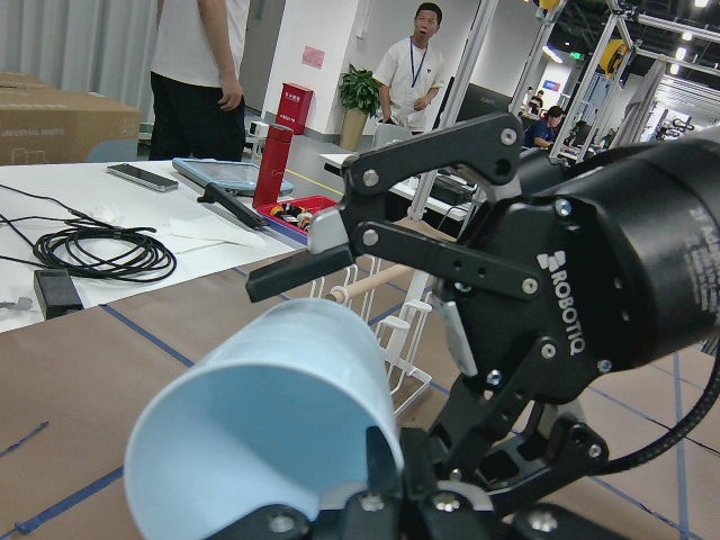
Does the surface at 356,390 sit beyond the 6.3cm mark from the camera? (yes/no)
yes

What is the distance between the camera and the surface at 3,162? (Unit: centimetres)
Around 247.1cm.

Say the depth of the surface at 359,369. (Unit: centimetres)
15.8cm or so.

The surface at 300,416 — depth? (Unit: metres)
It's about 0.207m away.

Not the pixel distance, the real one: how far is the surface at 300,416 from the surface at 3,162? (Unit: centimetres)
Approximately 287.9cm.

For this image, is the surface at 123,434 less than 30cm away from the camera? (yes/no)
no

